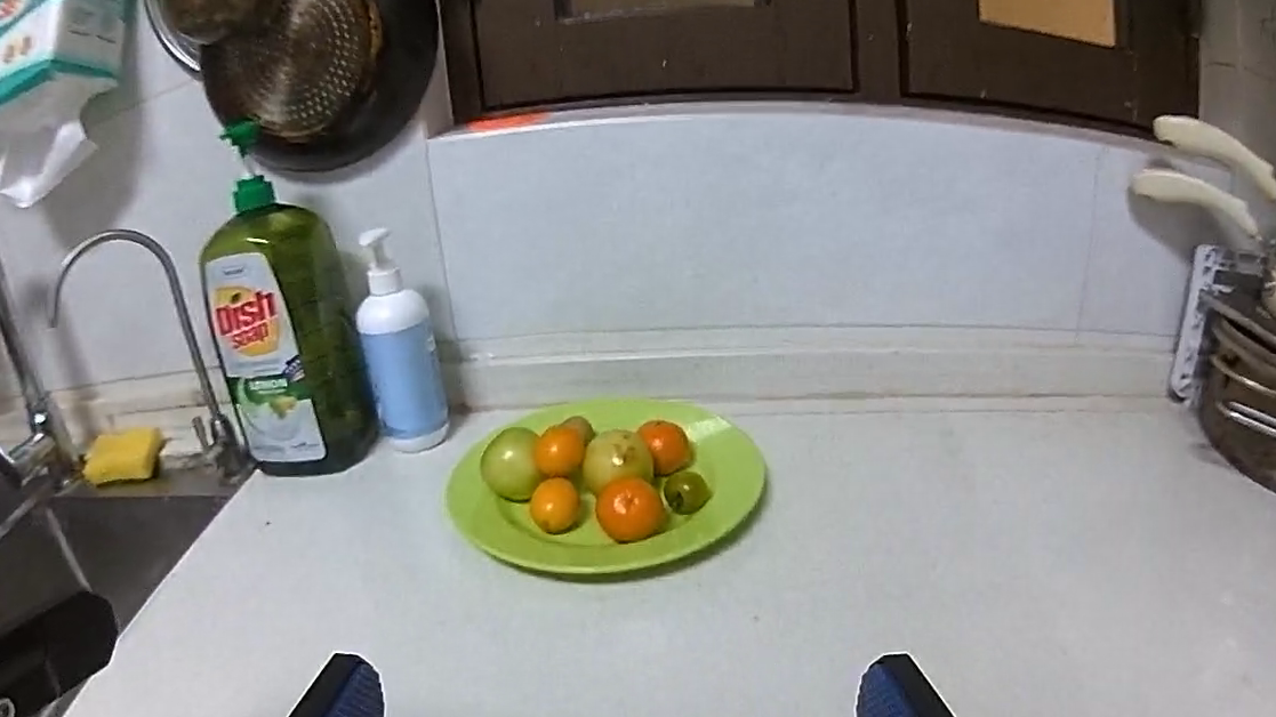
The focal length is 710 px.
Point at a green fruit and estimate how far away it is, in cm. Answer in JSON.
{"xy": [511, 474], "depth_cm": 47.4}
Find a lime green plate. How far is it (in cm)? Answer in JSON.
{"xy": [727, 458], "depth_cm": 50.2}
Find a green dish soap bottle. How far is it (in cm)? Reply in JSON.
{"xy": [277, 298], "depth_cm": 47.6}
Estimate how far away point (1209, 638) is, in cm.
30.7
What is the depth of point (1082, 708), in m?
0.290
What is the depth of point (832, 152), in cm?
51.2
